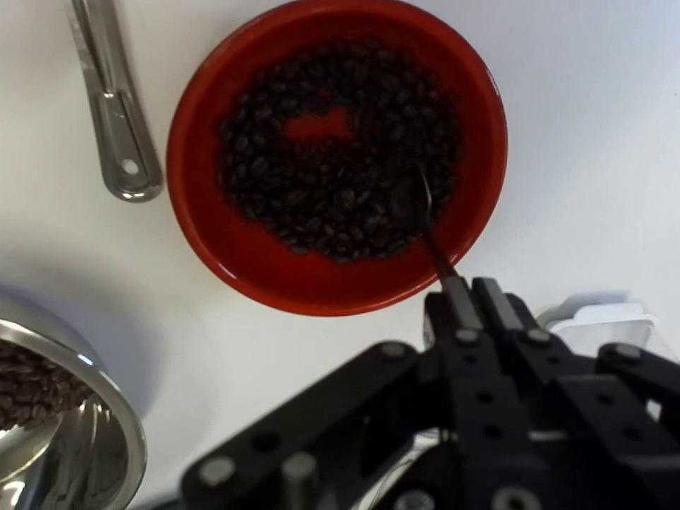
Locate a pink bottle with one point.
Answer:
This photo doesn't show any pink bottle.
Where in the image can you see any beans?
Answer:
<302, 198>
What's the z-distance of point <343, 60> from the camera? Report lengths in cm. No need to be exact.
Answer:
Depth: 26 cm.
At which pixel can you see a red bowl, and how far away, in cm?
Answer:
<316, 287>, 30 cm
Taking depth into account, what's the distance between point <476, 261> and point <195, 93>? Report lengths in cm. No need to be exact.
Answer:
Around 21 cm, point to point.
